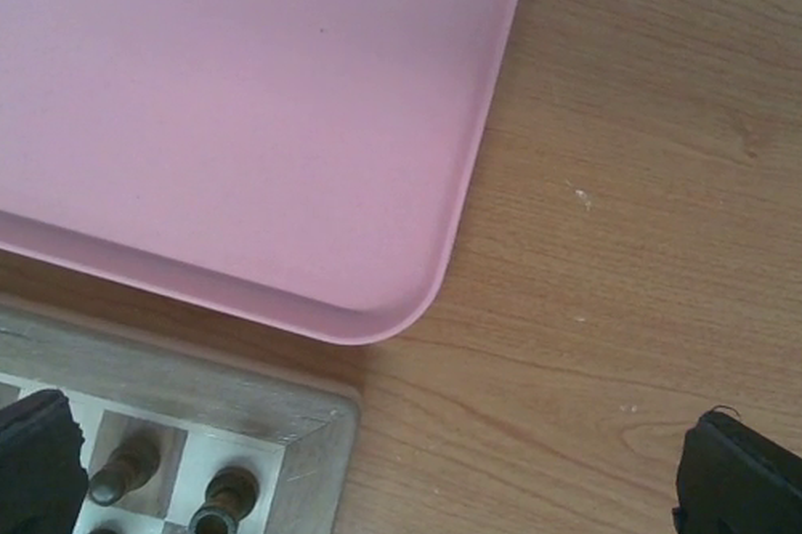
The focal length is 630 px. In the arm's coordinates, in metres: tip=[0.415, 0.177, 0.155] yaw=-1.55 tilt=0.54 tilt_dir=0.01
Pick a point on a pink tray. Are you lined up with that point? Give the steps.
Pink tray: pixel (186, 66)
Where the gripper would land: (384, 344)
Gap right in the image ≈ -0.077 m
Gap up in the image ≈ 0.104 m
Image right, in the arm's axes = (cos(yaw), sin(yaw)) = (cos(-1.55), sin(-1.55)) = (0.021, -1.000)
Image up, in the arm's axes = (-sin(yaw), cos(yaw)) = (1.000, 0.021)
Move = gap right * image right + gap up * image up = -0.077 * (0.021, -1.000) + 0.104 * (1.000, 0.021) = (0.102, 0.079) m
New position = tip + move = (0.415, 0.177) + (0.102, 0.079) = (0.517, 0.256) m
Distance to move = sqrt(0.102^2 + 0.079^2) = 0.129 m
Lined up (within 0.02 m)? 0.129 >= 0.02, so no
